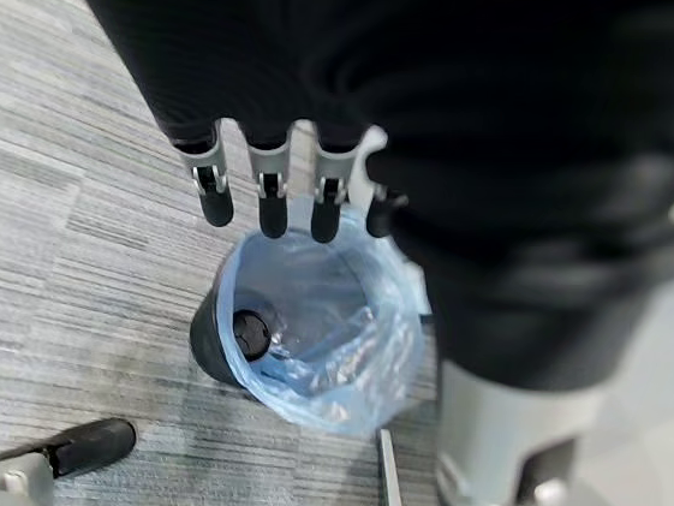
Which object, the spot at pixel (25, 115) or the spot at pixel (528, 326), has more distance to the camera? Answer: the spot at pixel (25, 115)
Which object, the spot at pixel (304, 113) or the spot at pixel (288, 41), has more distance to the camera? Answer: the spot at pixel (304, 113)
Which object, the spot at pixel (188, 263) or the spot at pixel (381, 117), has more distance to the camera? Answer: the spot at pixel (188, 263)
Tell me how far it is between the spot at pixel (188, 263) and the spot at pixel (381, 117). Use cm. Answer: around 58.9 cm
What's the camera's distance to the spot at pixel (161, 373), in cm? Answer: around 54.0 cm
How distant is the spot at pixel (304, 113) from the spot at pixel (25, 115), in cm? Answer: around 67.3 cm
